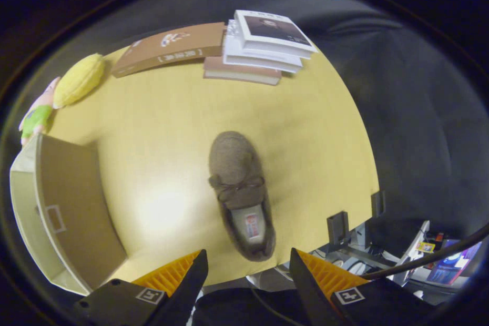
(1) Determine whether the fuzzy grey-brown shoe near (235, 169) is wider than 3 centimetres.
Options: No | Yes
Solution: Yes
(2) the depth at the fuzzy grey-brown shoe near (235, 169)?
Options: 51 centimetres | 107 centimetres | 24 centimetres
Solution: 24 centimetres
